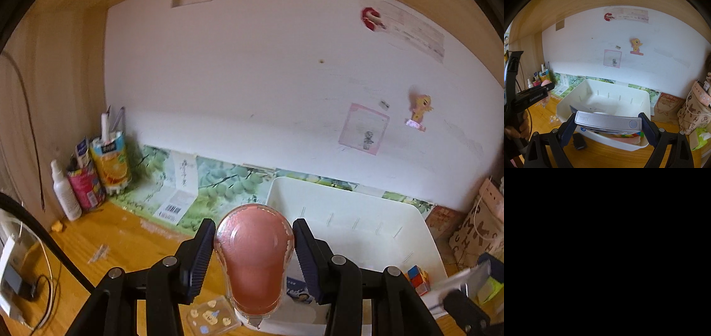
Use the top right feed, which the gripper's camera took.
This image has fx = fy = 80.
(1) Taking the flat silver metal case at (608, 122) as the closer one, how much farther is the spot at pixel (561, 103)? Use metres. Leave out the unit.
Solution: 0.171
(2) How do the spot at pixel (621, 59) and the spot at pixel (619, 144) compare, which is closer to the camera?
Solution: spot at pixel (619, 144)
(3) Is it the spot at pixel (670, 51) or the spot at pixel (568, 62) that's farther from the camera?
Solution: spot at pixel (568, 62)
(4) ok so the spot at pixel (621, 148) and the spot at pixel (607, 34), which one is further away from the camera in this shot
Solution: spot at pixel (607, 34)
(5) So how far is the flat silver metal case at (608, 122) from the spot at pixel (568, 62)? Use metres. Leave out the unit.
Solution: 0.424
